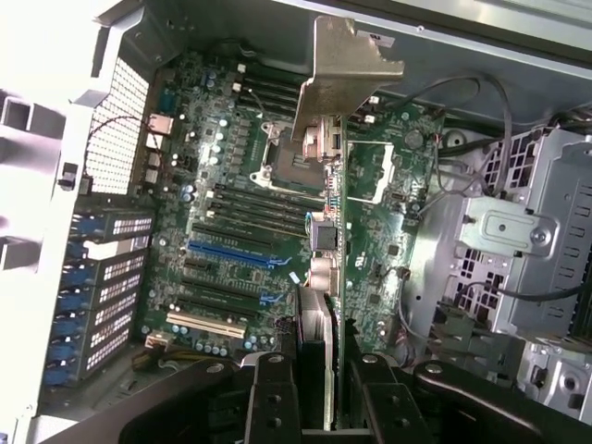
From the camera's point of view, which is nearer: the silver bracket located at [496, 226] or the motherboard located at [237, 191]?
[A] the motherboard
[B] the silver bracket
B
How long is the silver bracket located at [496, 226] at its longest point?
[A] 8.8 cm
[B] 17.1 cm
A
What's the minimum gripper opening that fits around the silver bracket located at [496, 226]?
[A] 15.0 cm
[B] 26.3 cm
[C] 8.5 cm
[D] 4.8 cm
D
